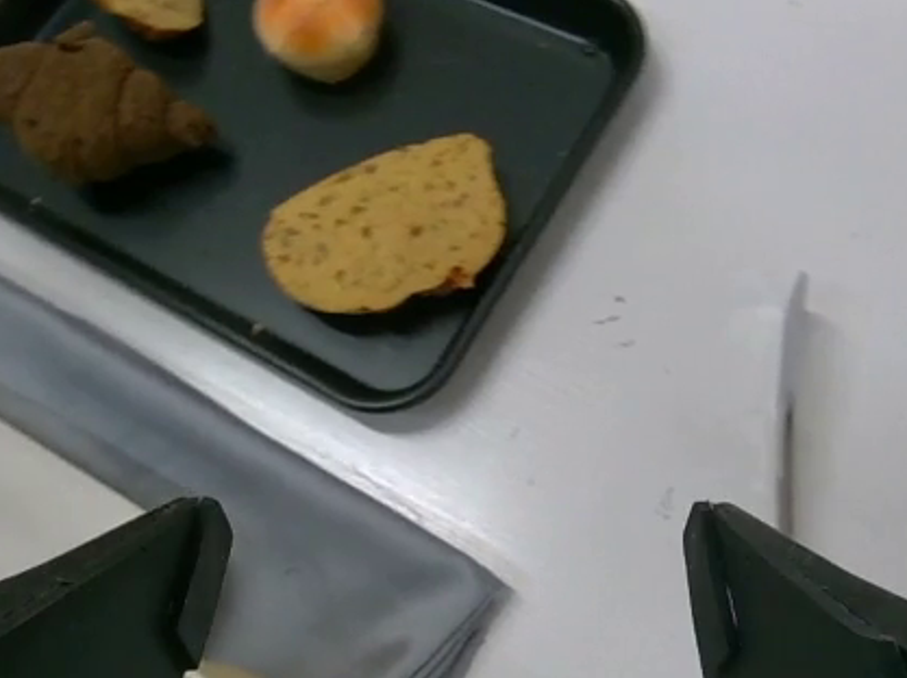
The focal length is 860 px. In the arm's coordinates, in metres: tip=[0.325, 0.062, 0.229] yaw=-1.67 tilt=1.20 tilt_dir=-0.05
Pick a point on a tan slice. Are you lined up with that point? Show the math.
Tan slice: at (401, 227)
Spot straight below the gripper: (541, 623)
Error right in the picture ≈ -0.057 m
Error up in the picture ≈ 0.172 m
Picture right, in the arm's axes = (cos(yaw), sin(yaw)) = (cos(-1.67), sin(-1.67)) = (-0.099, -0.995)
Picture up, in the arm's axes = (-sin(yaw), cos(yaw)) = (0.995, -0.099)
Move = error right · picture right + error up · picture up = -0.057 · (-0.099, -0.995) + 0.172 · (0.995, -0.099) = (0.177, 0.040) m
Goal = tip + move = (0.325, 0.062) + (0.177, 0.040) = (0.502, 0.102) m
Length of the move = √(0.177² + 0.040²) = 0.181 m
Lined up (within 0.02 m)? 0.181 ≥ 0.02, so no
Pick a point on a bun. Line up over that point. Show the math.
Bun: at (318, 5)
Spot straight below the gripper: (541, 623)
Error right in the picture ≈ -0.099 m
Error up in the picture ≈ 0.289 m
Picture right, in the arm's axes = (cos(yaw), sin(yaw)) = (cos(-1.67), sin(-1.67)) = (-0.099, -0.995)
Picture up, in the arm's axes = (-sin(yaw), cos(yaw)) = (0.995, -0.099)
Move = error right · picture right + error up · picture up = -0.099 · (-0.099, -0.995) + 0.289 · (0.995, -0.099) = (0.297, 0.070) m
Goal = tip + move = (0.325, 0.062) + (0.297, 0.070) = (0.622, 0.132) m
Length of the move = √(0.297² + 0.070²) = 0.305 m
Lined up before moving (within 0.02 m)? 0.305 ≥ 0.02, so no
